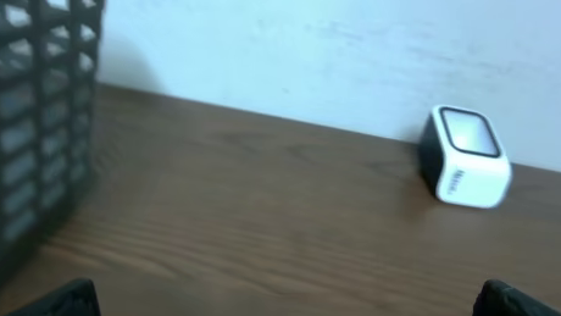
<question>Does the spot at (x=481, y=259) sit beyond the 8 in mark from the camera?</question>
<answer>yes</answer>
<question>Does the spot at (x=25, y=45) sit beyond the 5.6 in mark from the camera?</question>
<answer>yes</answer>
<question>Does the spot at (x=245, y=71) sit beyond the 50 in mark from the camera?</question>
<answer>no</answer>
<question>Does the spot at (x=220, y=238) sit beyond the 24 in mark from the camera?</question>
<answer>no</answer>
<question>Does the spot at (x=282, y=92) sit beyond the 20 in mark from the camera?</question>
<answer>yes</answer>
